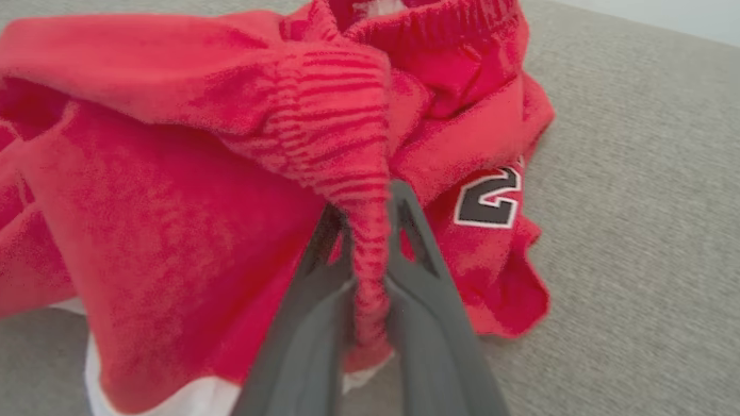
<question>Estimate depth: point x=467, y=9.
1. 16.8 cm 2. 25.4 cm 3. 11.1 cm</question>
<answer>1</answer>
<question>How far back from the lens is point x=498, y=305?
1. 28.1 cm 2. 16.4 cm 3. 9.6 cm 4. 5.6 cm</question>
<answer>2</answer>
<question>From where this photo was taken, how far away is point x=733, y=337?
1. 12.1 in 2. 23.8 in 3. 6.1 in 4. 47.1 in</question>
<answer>3</answer>
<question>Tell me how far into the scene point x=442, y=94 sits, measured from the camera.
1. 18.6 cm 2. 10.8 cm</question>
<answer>1</answer>
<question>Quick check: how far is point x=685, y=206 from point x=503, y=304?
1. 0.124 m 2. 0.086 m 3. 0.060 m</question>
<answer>2</answer>
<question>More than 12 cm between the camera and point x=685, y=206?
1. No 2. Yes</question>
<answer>2</answer>
